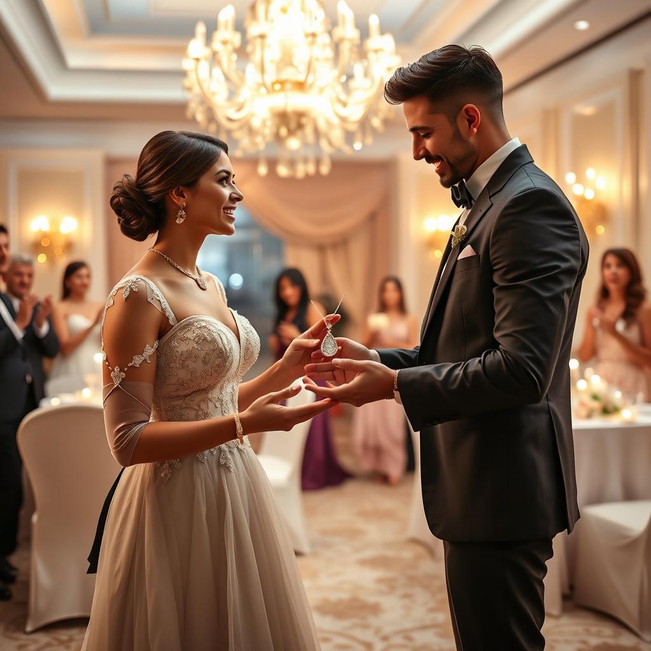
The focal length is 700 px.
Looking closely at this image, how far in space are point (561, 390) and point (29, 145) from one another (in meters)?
7.30

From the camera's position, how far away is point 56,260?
7.51m

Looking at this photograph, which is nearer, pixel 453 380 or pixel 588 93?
pixel 453 380

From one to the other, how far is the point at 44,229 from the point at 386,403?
409 centimetres

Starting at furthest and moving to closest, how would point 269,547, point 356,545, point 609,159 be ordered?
point 609,159
point 356,545
point 269,547

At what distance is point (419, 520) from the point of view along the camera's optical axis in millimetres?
4406

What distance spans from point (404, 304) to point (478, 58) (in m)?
5.06

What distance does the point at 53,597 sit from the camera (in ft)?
10.8

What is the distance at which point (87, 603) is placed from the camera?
10.9 feet

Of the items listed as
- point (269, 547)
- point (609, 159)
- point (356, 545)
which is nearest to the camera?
point (269, 547)

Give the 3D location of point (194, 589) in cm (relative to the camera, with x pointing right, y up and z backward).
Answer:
(-34, -68, -182)

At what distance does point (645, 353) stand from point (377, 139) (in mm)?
4668

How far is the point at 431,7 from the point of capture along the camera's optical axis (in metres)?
5.76

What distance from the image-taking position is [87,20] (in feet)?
19.3

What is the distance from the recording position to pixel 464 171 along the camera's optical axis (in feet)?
5.75

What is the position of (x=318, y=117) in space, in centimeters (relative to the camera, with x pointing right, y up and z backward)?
(-5, 140, -476)

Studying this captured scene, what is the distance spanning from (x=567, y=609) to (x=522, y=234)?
2.62m

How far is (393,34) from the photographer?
6.38 m

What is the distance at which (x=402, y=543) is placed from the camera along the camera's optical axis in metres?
4.52

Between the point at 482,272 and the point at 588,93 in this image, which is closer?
the point at 482,272

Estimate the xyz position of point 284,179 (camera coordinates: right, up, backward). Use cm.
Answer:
(-49, 174, -841)

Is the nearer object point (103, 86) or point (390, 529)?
point (390, 529)

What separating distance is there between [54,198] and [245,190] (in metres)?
2.10
